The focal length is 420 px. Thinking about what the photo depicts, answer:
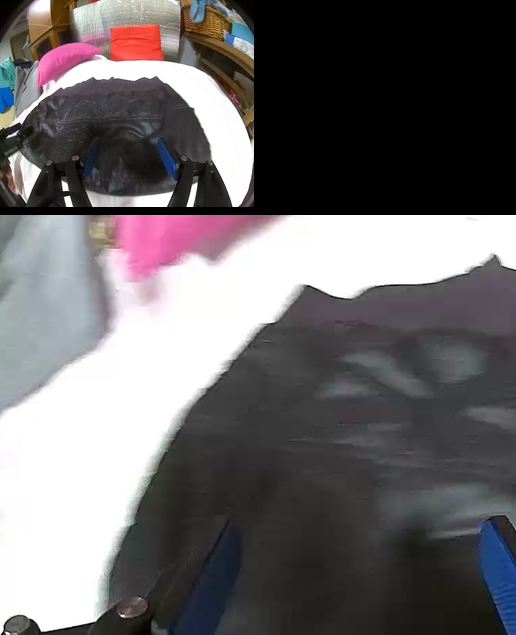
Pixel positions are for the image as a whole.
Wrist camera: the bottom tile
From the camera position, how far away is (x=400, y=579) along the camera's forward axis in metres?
0.141

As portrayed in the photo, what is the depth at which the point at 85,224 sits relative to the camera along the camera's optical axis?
1.473 ft

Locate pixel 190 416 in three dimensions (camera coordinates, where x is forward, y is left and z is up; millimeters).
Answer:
(232, 38, 4)

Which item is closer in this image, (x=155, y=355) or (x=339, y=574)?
(x=339, y=574)

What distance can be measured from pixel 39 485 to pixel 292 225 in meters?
0.347

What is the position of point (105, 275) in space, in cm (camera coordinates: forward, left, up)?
(47.0, 19.4, 17.5)

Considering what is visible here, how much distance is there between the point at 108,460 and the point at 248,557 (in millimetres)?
173

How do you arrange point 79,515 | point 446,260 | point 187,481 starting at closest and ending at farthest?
point 187,481 → point 79,515 → point 446,260

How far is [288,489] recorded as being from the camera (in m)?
0.177

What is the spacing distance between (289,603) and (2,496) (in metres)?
0.294

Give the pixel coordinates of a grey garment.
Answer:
[14, 300]

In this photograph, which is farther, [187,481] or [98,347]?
[98,347]

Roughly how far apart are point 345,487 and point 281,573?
0.144 feet

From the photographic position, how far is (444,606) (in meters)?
0.132

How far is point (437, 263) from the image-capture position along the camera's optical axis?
37.0 cm

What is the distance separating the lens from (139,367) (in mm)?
385

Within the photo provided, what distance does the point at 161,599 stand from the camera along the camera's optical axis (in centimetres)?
8.0

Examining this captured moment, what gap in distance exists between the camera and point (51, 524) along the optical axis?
0.903ft
